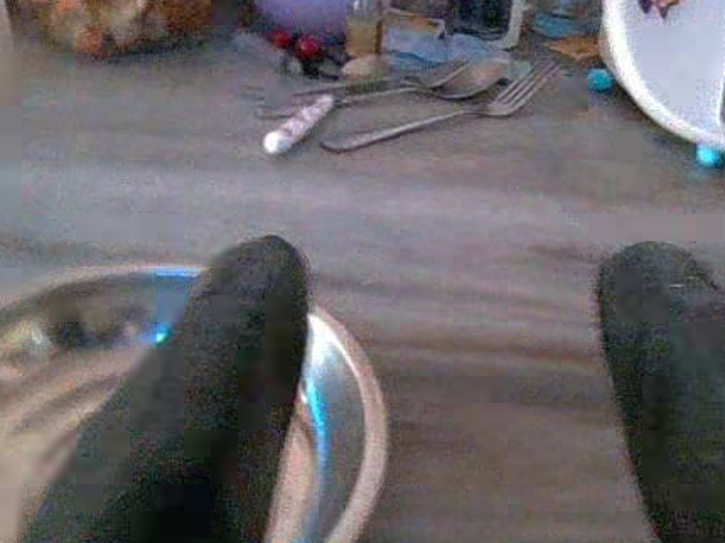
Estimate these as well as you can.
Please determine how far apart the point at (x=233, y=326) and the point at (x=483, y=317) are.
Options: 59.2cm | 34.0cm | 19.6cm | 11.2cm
19.6cm
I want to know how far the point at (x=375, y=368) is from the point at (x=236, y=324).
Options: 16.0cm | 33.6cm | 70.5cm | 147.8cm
16.0cm
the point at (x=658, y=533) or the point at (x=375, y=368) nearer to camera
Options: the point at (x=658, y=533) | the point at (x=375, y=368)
the point at (x=658, y=533)
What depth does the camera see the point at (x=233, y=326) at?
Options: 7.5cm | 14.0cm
7.5cm
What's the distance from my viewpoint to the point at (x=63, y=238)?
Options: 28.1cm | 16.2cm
28.1cm
